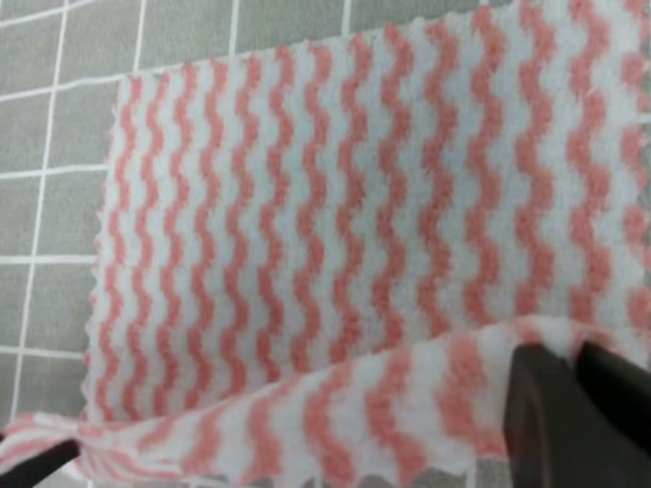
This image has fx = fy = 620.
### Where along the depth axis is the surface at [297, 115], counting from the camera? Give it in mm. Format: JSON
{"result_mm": 221}

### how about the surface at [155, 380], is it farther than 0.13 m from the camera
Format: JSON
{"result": true}

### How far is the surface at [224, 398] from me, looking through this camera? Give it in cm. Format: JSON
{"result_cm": 21.5}

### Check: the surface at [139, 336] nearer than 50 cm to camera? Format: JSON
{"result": true}

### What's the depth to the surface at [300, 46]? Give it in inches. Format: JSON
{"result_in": 8.8}

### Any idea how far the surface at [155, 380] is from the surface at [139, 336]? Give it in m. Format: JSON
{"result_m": 0.018}

